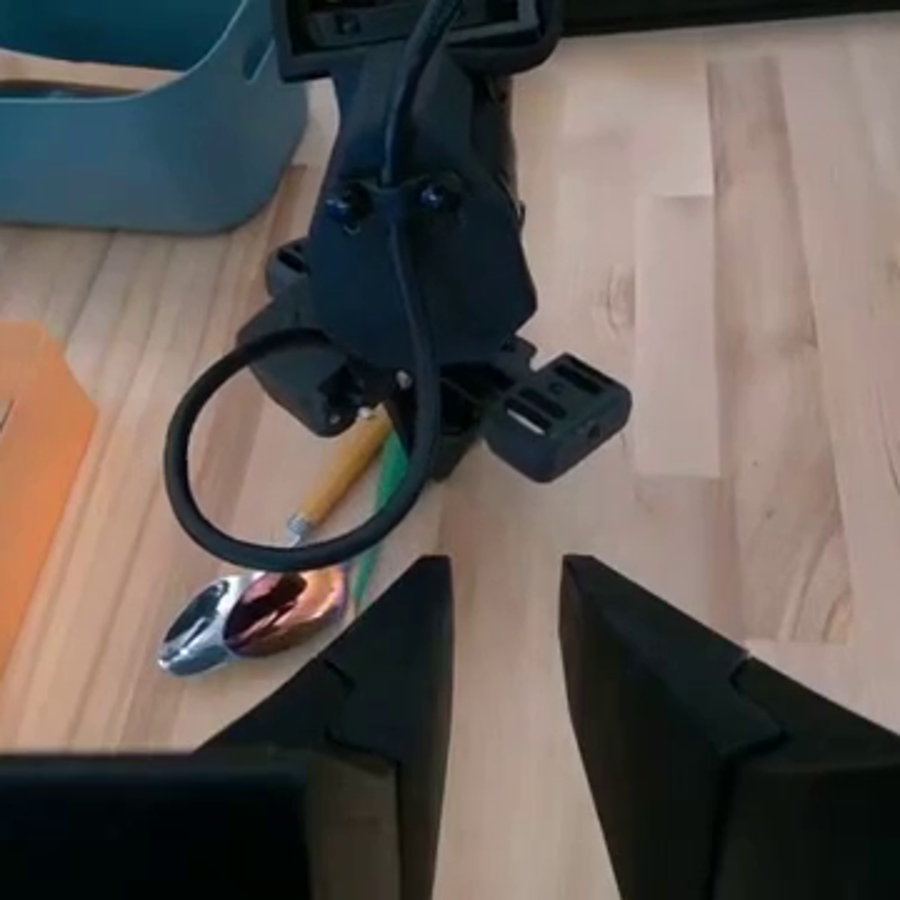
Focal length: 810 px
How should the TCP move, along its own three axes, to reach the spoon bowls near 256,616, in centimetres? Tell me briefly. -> Should be 9.3cm to the left, 14.0cm down and 22.8cm forward.
